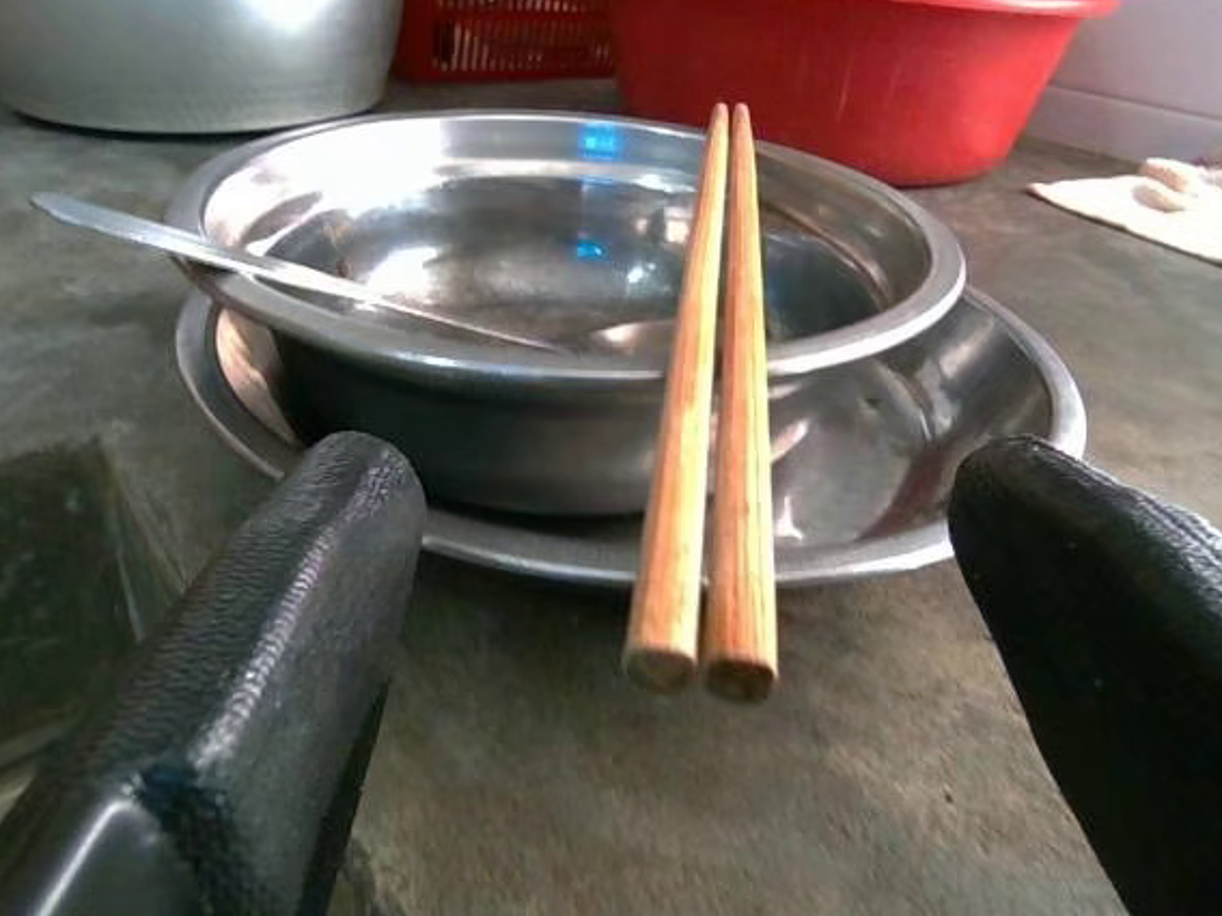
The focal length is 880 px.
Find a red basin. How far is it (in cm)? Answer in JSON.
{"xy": [871, 57], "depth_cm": 36.9}
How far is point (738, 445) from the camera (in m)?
0.097
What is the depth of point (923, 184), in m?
0.430
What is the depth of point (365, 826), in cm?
11.3
